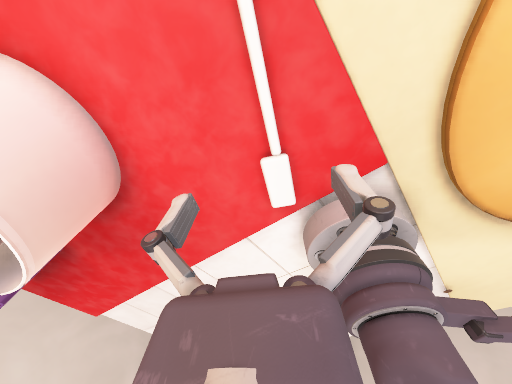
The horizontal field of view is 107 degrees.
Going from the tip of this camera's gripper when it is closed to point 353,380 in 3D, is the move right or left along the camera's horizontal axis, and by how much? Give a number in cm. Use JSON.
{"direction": "right", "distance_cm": 1.7}

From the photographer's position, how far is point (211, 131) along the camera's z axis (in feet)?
0.83

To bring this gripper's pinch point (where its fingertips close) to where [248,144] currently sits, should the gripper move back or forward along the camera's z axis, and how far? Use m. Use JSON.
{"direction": "forward", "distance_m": 0.132}

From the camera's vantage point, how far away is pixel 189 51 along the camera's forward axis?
0.20 metres

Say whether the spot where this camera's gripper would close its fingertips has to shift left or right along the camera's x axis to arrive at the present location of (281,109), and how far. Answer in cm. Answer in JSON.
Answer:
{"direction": "right", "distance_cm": 2.9}

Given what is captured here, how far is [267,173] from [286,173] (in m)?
0.03

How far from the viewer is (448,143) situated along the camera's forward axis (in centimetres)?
24.0

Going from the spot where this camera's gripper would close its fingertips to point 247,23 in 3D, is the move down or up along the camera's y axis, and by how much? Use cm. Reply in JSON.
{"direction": "up", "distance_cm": 15.7}

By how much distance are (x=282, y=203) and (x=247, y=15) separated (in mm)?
226

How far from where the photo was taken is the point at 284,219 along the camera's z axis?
1.152ft

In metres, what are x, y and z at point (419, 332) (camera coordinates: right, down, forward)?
(0.160, 0.138, 0.188)

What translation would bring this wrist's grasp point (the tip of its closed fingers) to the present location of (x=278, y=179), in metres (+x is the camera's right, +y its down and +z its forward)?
(0.030, -0.016, 0.148)

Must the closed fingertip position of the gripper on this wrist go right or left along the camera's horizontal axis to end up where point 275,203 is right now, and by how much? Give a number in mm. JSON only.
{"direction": "right", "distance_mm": 28}

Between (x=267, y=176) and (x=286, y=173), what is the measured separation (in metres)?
0.03

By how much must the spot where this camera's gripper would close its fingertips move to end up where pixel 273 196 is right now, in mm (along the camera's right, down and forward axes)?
(25, 9, 166)

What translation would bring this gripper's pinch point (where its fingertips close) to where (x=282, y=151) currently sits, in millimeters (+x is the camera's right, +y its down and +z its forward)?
(34, -54, 136)

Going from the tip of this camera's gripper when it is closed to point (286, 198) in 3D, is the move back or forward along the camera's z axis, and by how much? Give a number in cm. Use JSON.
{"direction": "forward", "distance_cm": 16.8}

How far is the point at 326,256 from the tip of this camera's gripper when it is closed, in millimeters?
69

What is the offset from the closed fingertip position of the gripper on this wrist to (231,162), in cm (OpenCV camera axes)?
(-3.8, -4.1, 14.9)

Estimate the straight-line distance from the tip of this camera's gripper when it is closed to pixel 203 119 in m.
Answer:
0.16
